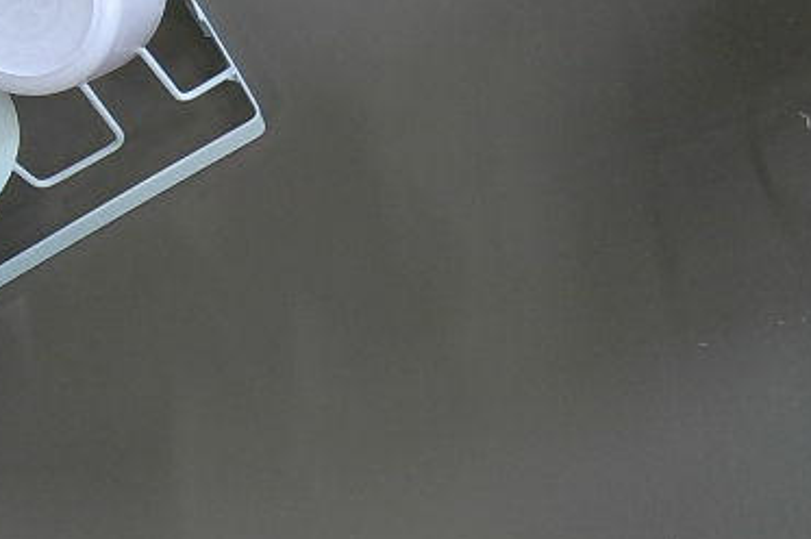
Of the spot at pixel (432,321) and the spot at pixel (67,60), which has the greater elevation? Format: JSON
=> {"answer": "spot at pixel (67,60)"}
